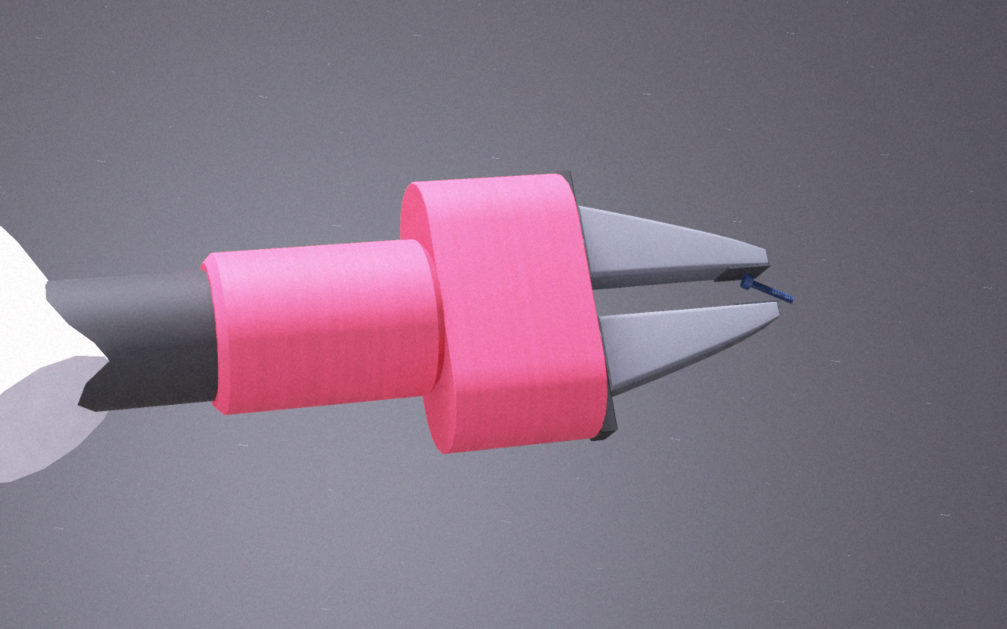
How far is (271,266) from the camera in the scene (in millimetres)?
555

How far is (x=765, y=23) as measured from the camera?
1.789 meters

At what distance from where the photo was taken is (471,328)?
1.856ft

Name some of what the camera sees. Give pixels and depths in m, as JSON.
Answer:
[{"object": "bolt", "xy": [750, 283], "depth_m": 0.621}]

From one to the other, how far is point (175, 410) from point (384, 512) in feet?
0.713

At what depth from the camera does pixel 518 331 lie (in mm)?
570

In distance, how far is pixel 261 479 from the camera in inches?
59.66

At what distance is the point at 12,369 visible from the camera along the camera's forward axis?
0.512 metres

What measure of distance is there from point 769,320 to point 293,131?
45.35 inches

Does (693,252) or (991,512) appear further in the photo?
(991,512)

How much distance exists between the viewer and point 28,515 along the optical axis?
149.3cm

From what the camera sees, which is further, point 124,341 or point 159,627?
point 159,627

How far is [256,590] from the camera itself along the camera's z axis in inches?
57.61

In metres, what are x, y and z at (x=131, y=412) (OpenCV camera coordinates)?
(-0.339, 0.089, 1.546)

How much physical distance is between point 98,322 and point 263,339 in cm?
5.2

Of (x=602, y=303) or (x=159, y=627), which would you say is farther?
(x=602, y=303)

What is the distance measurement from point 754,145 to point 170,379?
1235 millimetres

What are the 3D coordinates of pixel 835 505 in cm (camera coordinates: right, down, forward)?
(29.7, 17.1, 151.5)
